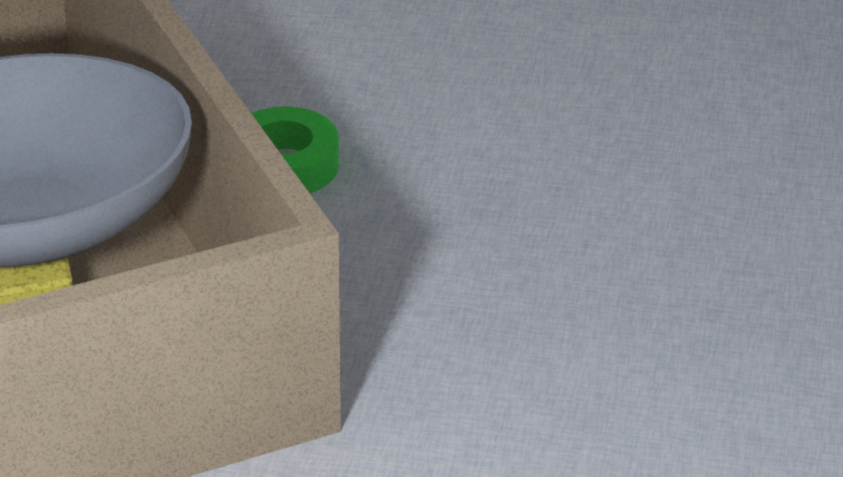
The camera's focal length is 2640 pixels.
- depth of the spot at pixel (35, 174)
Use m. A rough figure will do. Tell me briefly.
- I'd say 1.3 meters.
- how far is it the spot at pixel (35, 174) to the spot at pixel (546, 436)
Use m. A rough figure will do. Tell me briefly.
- Straight line: 0.3 meters.
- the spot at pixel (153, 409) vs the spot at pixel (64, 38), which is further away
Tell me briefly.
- The spot at pixel (64, 38) is farther.
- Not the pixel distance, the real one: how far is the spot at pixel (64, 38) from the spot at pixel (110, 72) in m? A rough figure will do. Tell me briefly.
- That's roughly 0.2 meters.
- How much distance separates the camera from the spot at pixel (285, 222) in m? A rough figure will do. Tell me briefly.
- Close to 1.2 meters.
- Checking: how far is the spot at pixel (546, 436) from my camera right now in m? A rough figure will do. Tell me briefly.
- 1.3 meters.
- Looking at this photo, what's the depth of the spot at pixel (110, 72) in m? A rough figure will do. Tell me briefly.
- 1.3 meters, roughly.
